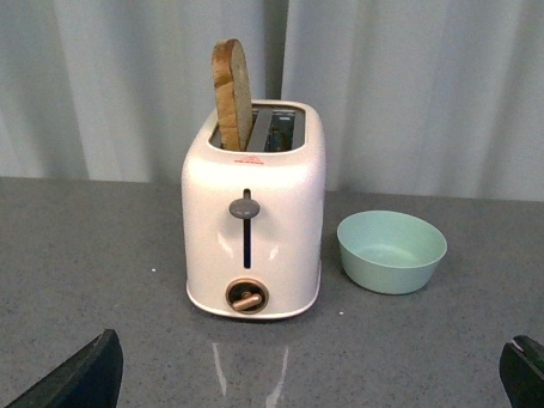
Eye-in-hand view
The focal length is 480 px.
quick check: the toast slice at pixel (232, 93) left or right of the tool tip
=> Left
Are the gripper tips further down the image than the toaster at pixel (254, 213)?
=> Yes
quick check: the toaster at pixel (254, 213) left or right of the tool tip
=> Left
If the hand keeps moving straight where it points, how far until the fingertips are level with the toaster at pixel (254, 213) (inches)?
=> 10.3 inches
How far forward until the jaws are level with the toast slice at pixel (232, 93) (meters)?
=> 0.364 meters
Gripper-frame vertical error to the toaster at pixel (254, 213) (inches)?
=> Down: 3.7 inches
